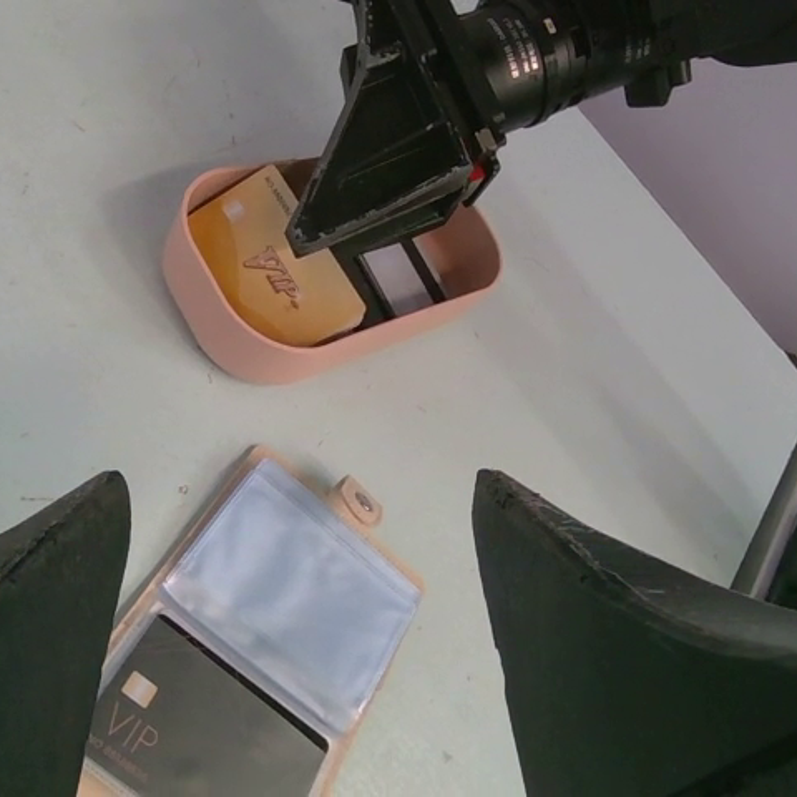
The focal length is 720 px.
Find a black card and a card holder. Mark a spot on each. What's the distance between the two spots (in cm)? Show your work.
Black card: pixel (193, 738), depth: about 25.3 cm
Card holder: pixel (281, 590), depth: about 29.3 cm
Difference across the image: about 5.2 cm
Depth difference = 29.3 - 25.3 = 4.0 cm
Total distance = sqrt(difference across the image^2 + depth difference^2) = sqrt(5.2^2 + 4.0^2) = 6.6 cm
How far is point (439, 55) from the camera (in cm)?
29.4
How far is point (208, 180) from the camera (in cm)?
33.3
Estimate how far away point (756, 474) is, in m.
0.511
